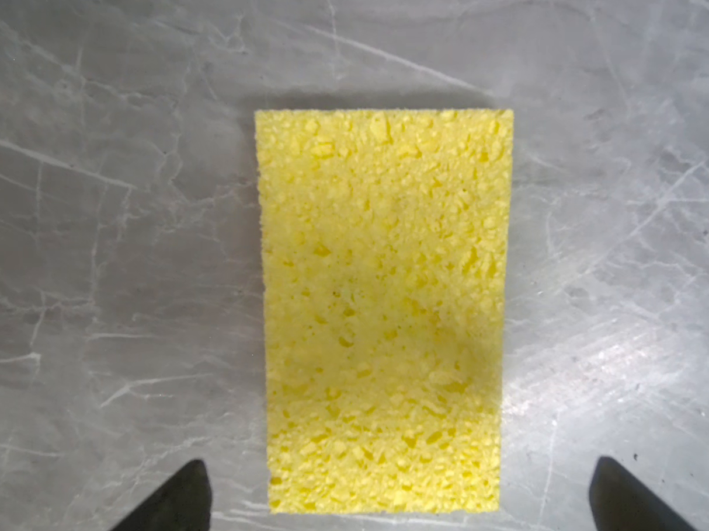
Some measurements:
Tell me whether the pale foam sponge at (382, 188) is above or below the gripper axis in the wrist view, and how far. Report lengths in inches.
up 2.1
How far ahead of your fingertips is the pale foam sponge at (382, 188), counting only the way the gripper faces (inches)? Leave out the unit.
2.0
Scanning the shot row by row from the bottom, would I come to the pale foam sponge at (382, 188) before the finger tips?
no
